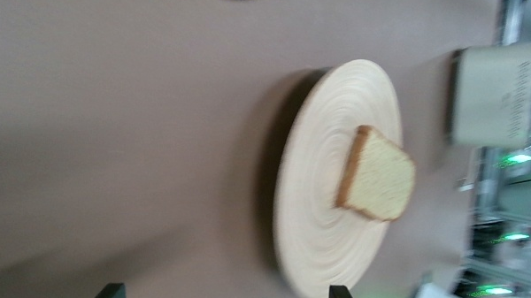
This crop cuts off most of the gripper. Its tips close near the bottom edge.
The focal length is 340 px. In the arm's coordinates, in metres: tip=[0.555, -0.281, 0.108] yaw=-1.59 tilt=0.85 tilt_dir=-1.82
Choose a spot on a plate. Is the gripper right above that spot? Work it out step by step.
Plate: pixel (319, 211)
Spot straight below the gripper: (112, 225)
Error right in the picture ≈ 0.241 m
Error up in the picture ≈ -0.063 m, after correcting for the viewing angle (in raw pixels, the point is above the landing spot)
Picture right, in the arm's axes = (cos(yaw), sin(yaw)) = (cos(-1.59), sin(-1.59)) = (-0.019, -1.000)
Picture up, in the arm's axes = (-sin(yaw), cos(yaw)) = (1.000, -0.019)
Move = error right * picture right + error up * picture up = 0.241 * (-0.019, -1.000) + (-0.063) * (1.000, -0.019) = (-0.068, -0.240) m
Target = tip + move = (0.555, -0.281) + (-0.068, -0.240) = (0.487, -0.521) m
Distance to move = sqrt((-0.068)^2 + (-0.240)^2) = 0.249 m
Lined up (within 0.02 m)? 0.249 >= 0.02, so no
